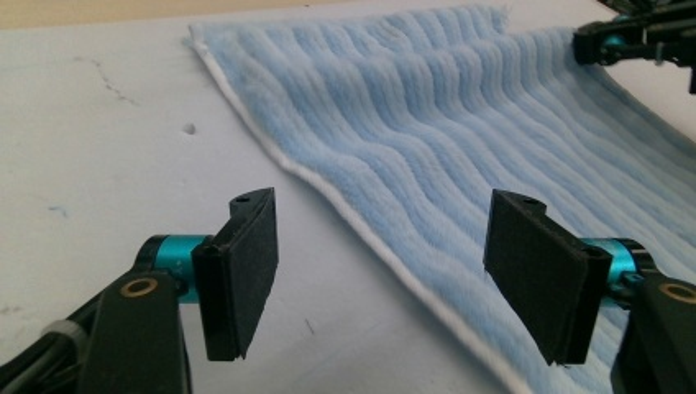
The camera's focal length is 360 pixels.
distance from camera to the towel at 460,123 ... 8 inches
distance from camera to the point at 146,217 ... 5 inches
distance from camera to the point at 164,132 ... 6 inches
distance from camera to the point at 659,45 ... 9 inches
